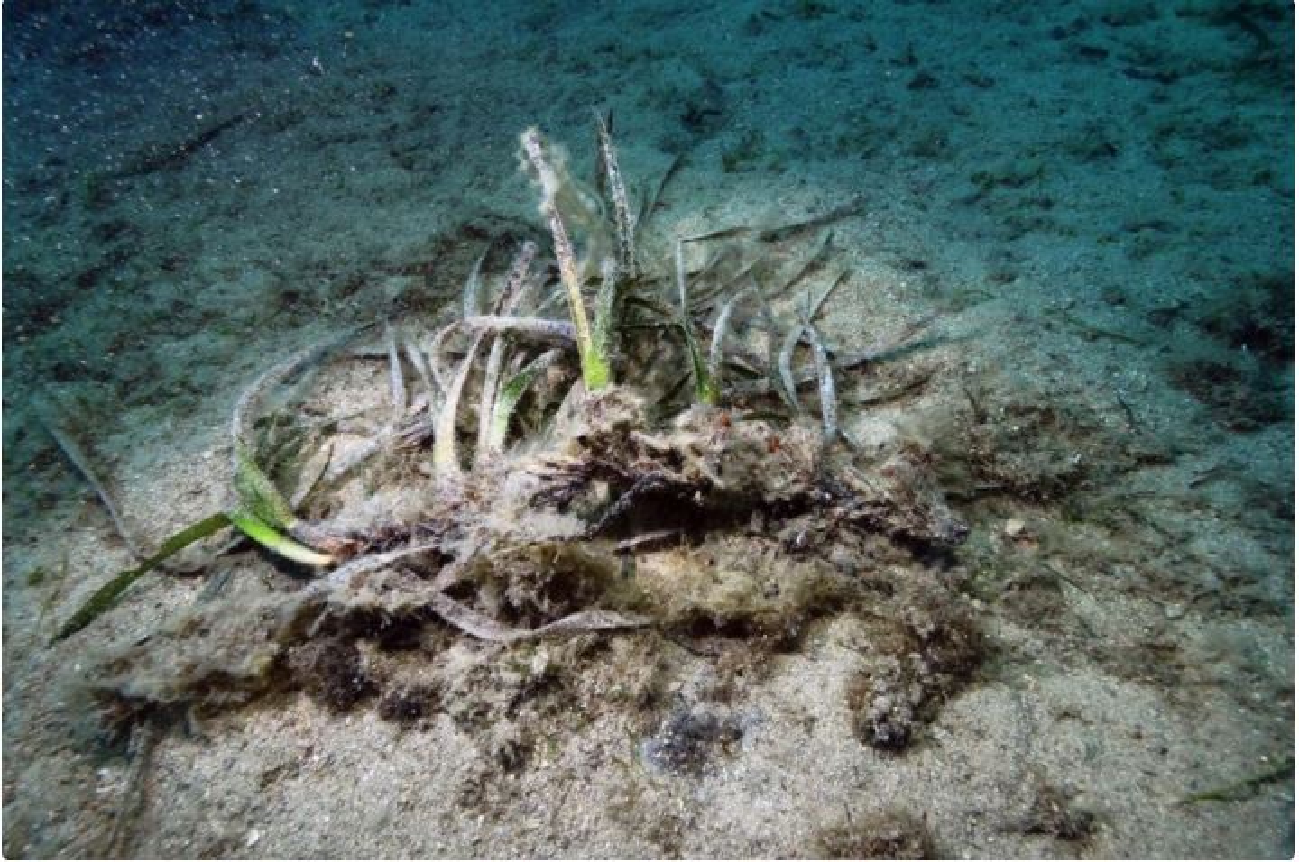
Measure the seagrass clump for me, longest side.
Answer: Approximately 0.420 m
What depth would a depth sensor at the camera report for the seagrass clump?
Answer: Approximately 0.347 m
